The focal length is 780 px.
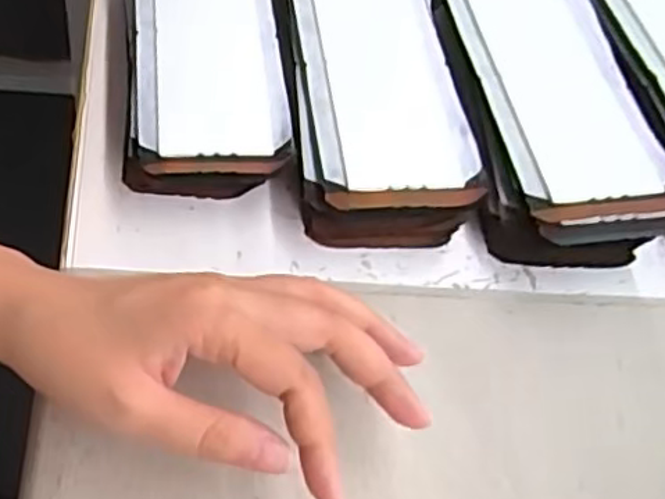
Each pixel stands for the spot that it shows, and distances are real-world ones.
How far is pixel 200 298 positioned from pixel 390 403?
0.282ft

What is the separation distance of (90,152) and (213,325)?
0.494 ft

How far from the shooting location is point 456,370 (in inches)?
13.97

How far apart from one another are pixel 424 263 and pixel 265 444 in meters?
0.142

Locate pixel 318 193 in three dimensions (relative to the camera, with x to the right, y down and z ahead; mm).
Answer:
(-8, -25, 361)

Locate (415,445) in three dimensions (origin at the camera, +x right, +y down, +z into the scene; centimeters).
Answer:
(3.1, 8.1, 33.8)

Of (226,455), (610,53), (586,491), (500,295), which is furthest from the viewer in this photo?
(610,53)

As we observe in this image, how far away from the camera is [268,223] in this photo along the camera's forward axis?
376 millimetres

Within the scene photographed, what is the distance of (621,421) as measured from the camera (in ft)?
1.201

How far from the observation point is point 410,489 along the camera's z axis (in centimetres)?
32.8

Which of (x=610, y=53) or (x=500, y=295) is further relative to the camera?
(x=610, y=53)

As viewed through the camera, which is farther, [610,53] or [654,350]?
[610,53]

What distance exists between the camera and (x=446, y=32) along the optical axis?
449 mm

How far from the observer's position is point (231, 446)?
0.894 ft

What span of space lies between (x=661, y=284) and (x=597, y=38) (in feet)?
0.429

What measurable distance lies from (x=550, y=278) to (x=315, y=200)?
0.119 metres

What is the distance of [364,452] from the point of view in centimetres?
33.2

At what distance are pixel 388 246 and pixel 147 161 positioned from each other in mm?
121

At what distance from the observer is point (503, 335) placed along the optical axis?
0.371m

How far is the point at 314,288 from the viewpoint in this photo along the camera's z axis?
1.049 ft

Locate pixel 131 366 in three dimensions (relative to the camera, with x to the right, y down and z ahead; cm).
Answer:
(-7.1, 4.1, 26.8)

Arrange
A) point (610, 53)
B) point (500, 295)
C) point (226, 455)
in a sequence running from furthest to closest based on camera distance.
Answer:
1. point (610, 53)
2. point (500, 295)
3. point (226, 455)
